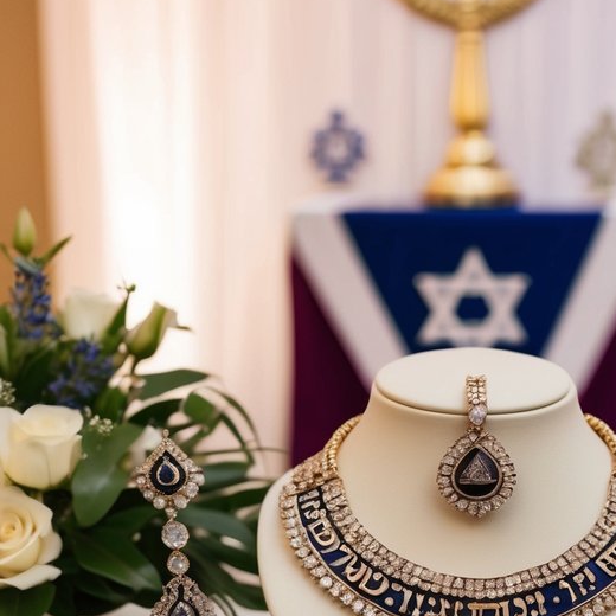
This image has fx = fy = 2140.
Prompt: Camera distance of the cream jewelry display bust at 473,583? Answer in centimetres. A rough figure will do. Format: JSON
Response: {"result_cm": 110}

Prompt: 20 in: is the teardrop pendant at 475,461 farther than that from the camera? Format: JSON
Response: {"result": true}

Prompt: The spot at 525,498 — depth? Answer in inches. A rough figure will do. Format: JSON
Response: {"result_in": 44}

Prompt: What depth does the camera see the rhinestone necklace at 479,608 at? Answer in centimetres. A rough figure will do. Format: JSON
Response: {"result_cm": 109}

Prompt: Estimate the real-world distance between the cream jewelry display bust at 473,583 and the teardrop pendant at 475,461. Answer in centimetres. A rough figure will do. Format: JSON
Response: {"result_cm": 7}

